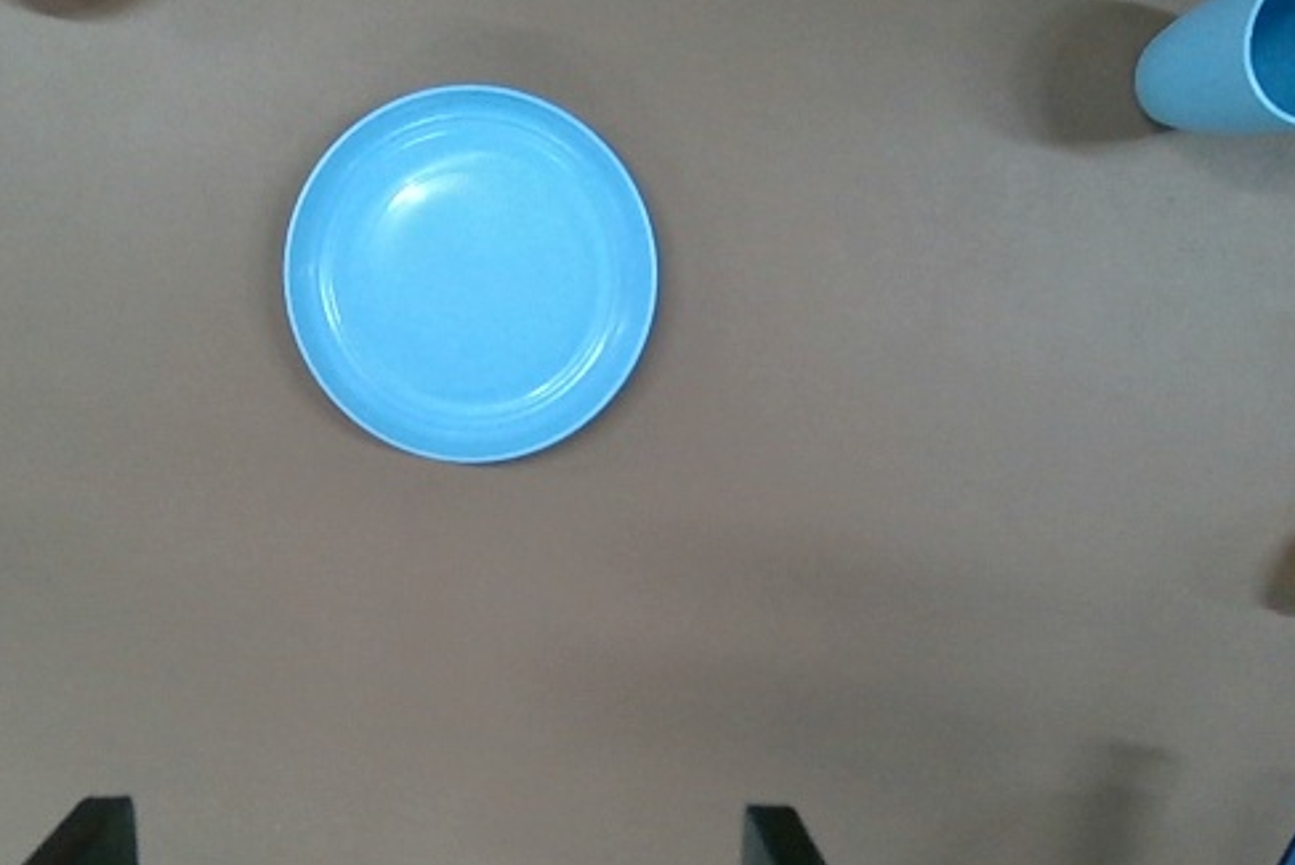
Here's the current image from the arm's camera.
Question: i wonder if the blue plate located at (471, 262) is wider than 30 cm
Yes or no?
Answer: No.

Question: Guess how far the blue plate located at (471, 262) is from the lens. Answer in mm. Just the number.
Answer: 564

